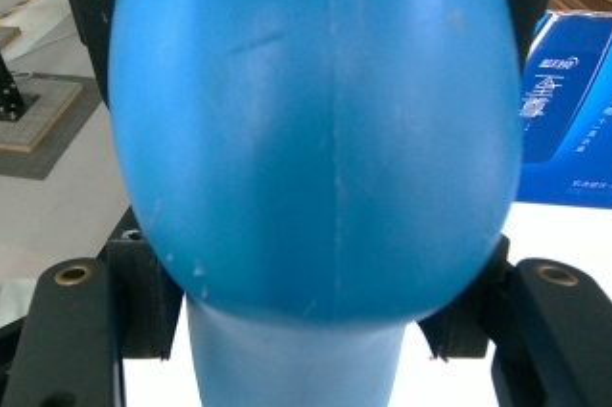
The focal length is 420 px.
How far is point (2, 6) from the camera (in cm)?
228.7
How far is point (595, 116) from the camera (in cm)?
29.1
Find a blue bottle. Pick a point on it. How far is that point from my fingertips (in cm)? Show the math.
Where the fingertips would meet: at (281, 200), depth ≈ 11.2 cm
Blue bottle: at (315, 93), depth ≈ 4.8 cm
Ahead = object depth − fingertip depth = 4.8 − 11.2 = -6.4 cm
Right of the fingertips ≈ -0.1 cm
Down from the fingertips ≈ -1.6 cm
Distance = √(ahead² + right² + down²) = √((-6.4)² + (-0.1)² + (-1.6)²) = 6.6 cm
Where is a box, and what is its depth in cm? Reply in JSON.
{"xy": [589, 75], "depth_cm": 27.1}
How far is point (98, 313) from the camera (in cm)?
6.1
